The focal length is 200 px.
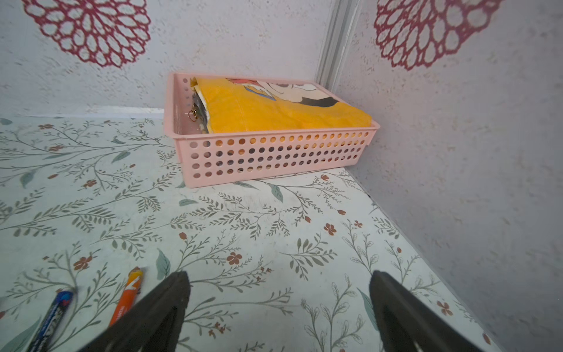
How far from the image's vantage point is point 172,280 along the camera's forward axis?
3.46 inches

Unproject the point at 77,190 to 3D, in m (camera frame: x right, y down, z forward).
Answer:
(-0.251, 0.021, 0.244)

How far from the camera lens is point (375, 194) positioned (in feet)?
1.305

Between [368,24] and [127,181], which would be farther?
[368,24]

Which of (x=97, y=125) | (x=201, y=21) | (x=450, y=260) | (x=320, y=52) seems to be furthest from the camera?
(x=320, y=52)

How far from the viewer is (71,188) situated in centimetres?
24.5

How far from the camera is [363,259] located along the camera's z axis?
0.776 feet

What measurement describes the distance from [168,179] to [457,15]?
1.454ft

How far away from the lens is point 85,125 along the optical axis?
351 millimetres

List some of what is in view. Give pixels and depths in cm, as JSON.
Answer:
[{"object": "orange battery", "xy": [128, 297], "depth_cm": 16.4}, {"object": "cloth", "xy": [274, 110], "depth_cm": 29.3}, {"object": "basket", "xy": [274, 155], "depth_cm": 29.3}, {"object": "blue battery", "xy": [52, 316], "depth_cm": 14.6}]

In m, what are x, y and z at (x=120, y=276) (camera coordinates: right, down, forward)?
(-0.146, 0.090, 0.181)

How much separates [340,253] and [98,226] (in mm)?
275

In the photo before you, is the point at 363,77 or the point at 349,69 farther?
the point at 349,69

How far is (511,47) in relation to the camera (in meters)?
0.215

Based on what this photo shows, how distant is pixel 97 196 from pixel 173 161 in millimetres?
102

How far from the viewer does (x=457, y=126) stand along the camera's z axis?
264 mm

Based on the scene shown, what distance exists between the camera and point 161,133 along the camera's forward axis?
370mm

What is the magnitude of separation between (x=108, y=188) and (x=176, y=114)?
129 millimetres
